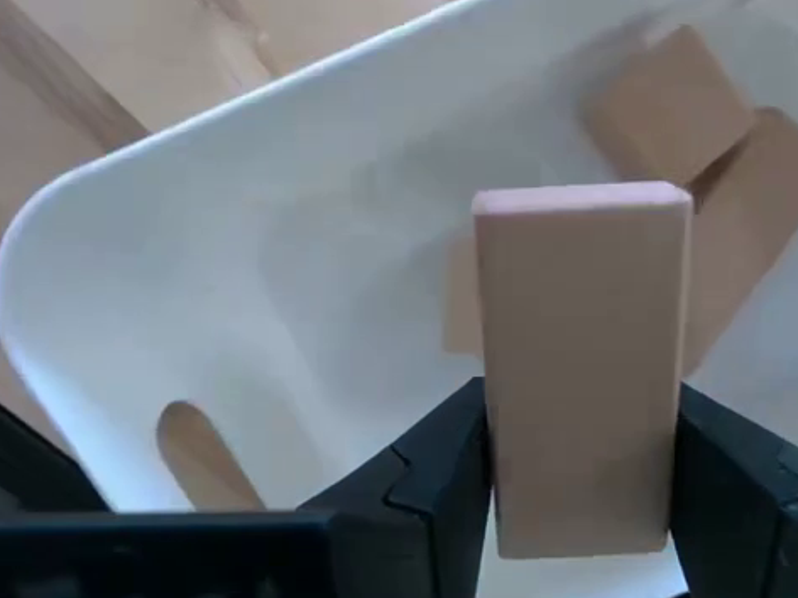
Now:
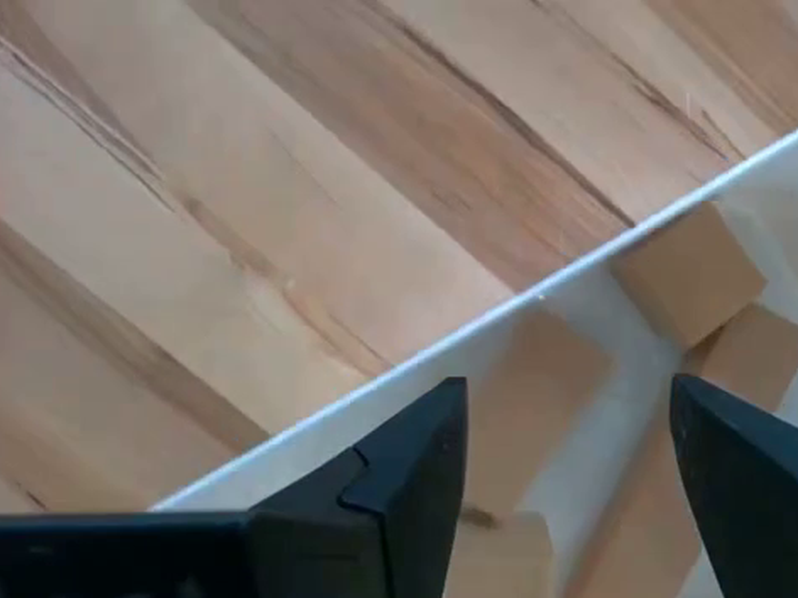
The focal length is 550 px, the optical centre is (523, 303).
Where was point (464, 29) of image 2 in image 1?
out of view
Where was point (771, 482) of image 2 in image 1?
on the gripper
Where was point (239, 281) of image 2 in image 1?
[203, 25]
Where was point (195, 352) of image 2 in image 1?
[151, 105]
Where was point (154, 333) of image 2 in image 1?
[103, 77]
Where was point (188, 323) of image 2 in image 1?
[143, 70]
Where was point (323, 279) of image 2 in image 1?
[302, 35]
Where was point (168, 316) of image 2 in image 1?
[119, 58]
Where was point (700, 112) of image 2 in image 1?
out of view
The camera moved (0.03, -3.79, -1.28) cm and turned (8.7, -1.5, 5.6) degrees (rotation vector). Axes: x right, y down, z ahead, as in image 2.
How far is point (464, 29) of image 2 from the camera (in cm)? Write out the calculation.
Same point in image 1: out of view, so can't triangulate
Depth by eye ≈ 17.8 cm
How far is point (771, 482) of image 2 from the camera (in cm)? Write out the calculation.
Same point in image 1: it moves with the camera, so can't triangulate
Depth by eye ≈ 7.0 cm
